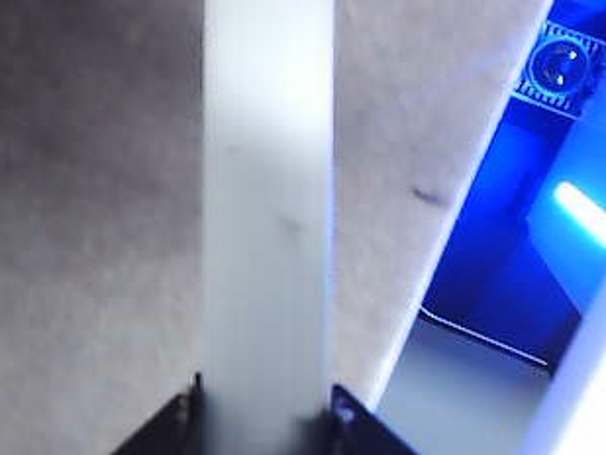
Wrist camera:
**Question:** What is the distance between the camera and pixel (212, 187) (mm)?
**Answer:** Depth: 113 mm.

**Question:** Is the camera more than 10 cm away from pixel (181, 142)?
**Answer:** Yes

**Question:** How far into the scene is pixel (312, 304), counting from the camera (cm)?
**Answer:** The depth is 11.5 cm.

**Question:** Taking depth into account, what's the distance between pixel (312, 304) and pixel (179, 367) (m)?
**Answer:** Best guess: 0.120 m.

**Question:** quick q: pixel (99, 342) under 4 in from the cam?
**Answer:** No

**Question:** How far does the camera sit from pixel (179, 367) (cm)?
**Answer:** It's 22.7 cm away.

